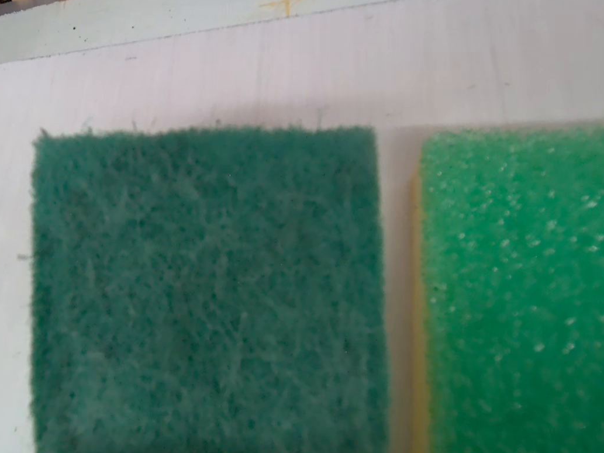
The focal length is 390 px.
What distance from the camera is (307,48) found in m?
0.179

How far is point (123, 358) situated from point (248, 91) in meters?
0.131

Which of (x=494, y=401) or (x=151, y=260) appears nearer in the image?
(x=151, y=260)

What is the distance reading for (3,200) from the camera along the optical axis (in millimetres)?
152

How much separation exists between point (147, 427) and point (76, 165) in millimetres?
49

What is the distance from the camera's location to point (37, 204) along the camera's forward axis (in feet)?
0.222

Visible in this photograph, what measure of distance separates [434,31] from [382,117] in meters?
0.040

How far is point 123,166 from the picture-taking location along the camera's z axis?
0.237ft

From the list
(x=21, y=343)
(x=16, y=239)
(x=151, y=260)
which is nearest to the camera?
(x=151, y=260)

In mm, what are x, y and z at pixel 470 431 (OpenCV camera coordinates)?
(38, 45, 97)

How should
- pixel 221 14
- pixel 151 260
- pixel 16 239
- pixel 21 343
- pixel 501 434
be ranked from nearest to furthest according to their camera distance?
1. pixel 151 260
2. pixel 501 434
3. pixel 21 343
4. pixel 16 239
5. pixel 221 14

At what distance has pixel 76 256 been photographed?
0.216ft

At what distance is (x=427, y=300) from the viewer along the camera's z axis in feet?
0.369

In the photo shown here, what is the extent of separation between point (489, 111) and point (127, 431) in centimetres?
15.1

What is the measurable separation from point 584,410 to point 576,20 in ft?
0.432

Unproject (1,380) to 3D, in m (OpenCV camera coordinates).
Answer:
(-0.108, 0.051, 0.116)

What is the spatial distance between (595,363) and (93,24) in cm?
34.5

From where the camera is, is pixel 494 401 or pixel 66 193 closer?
pixel 66 193

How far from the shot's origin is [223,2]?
297mm

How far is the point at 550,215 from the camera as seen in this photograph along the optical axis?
119 millimetres

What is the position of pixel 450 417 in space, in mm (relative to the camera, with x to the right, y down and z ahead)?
(34, 43, 98)

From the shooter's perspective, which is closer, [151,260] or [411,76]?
[151,260]

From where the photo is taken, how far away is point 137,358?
0.208ft
